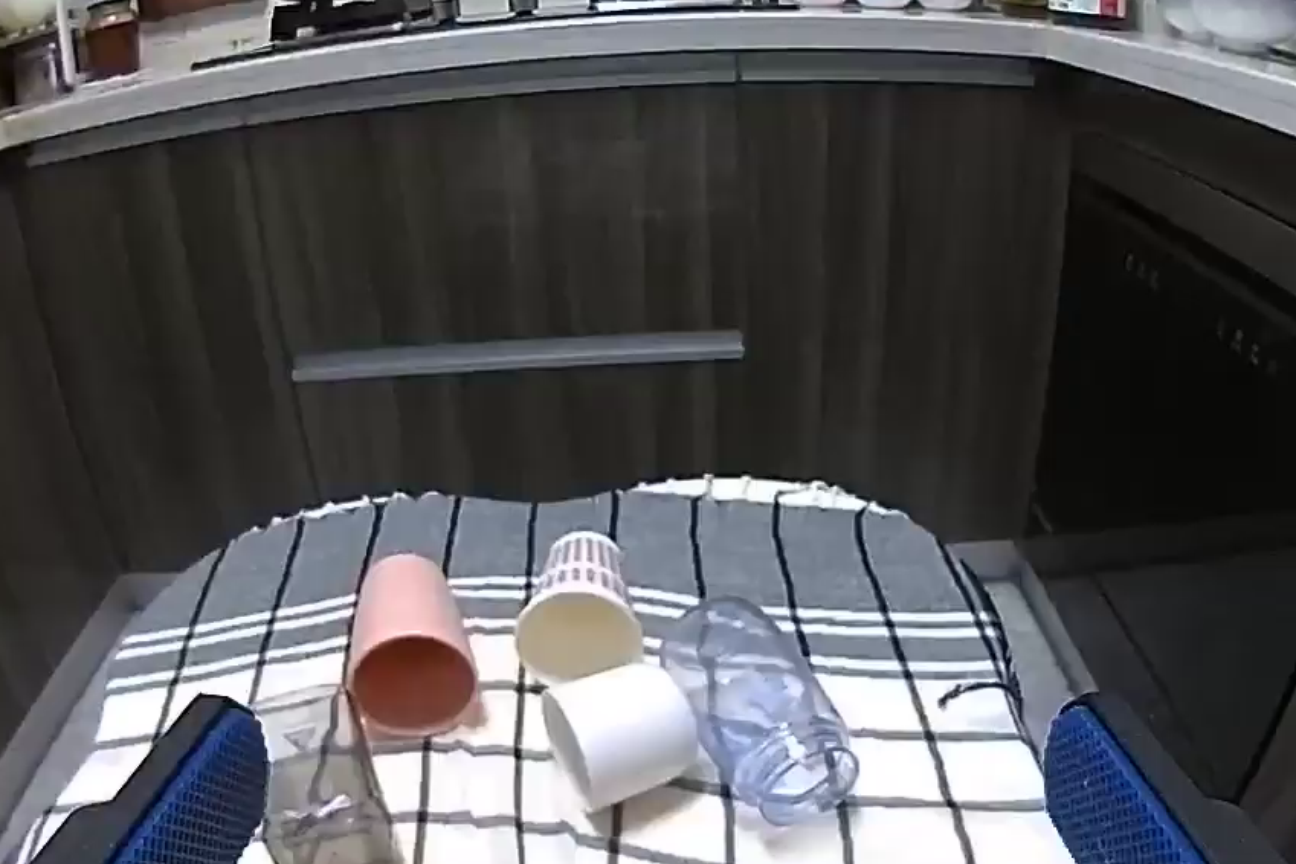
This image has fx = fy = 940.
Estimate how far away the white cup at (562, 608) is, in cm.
54.9
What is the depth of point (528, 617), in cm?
53.2
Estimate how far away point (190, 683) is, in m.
0.556
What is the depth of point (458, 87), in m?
1.020
